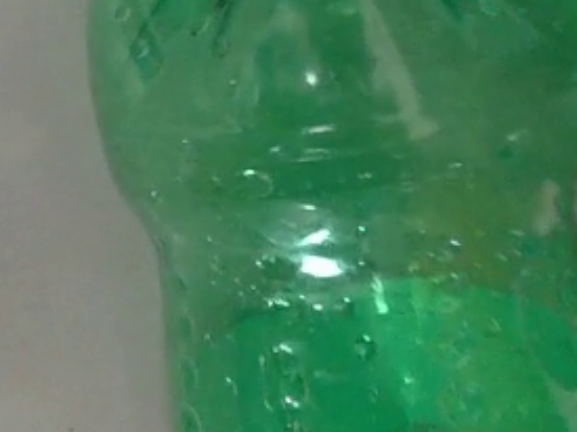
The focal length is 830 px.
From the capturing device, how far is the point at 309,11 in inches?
3.67

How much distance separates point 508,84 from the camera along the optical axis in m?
0.10

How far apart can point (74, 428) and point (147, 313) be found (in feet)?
0.07

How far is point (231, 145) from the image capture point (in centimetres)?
9.8

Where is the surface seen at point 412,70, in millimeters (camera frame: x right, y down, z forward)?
(14, -16, 94)

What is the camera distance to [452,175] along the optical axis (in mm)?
98

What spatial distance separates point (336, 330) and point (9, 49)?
66 mm

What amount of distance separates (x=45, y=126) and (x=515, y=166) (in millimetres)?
71

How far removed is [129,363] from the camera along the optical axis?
0.461ft

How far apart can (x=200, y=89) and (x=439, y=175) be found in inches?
1.18

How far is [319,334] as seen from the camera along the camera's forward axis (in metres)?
0.10

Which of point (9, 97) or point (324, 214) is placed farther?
point (9, 97)

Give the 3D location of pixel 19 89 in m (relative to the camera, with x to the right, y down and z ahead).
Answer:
(-0.042, -0.020, 0.125)

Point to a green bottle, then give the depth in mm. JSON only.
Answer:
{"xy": [372, 269], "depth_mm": 99}

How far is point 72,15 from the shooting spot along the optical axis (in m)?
0.13

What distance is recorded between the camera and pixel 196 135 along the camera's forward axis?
0.10 metres

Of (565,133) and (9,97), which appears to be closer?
(565,133)
